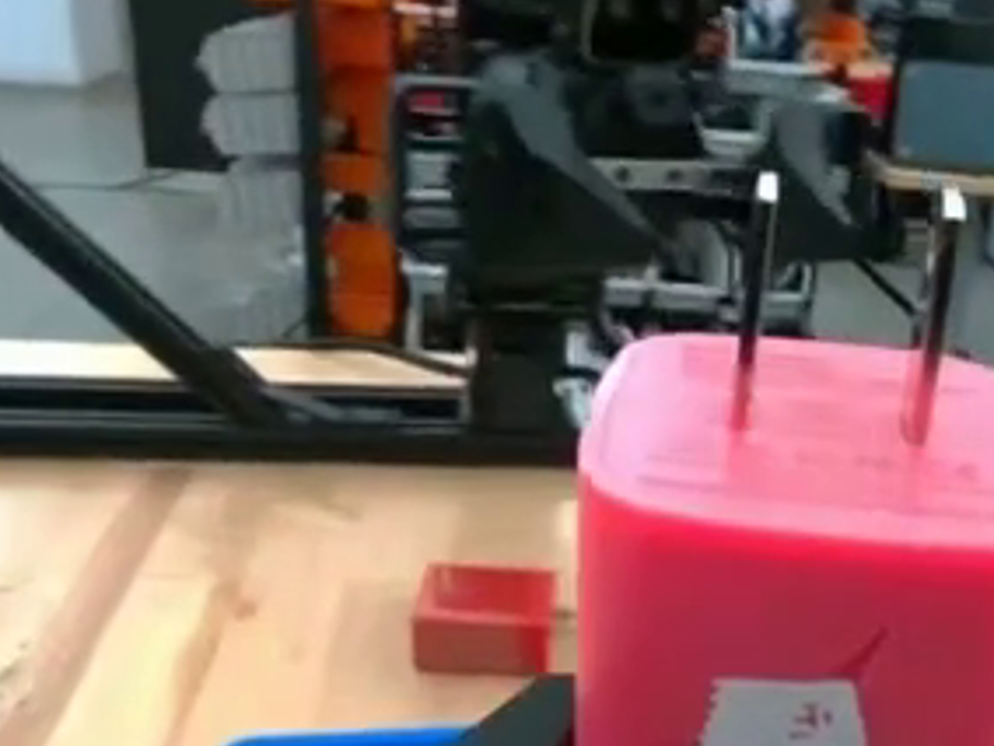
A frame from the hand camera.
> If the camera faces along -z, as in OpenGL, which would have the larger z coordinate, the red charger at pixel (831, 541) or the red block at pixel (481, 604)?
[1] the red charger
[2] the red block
[1]
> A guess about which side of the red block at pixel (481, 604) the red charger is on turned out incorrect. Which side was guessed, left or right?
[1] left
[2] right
[1]
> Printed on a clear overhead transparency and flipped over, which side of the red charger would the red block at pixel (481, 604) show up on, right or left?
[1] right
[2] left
[1]
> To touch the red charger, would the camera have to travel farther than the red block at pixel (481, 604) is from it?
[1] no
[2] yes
[1]
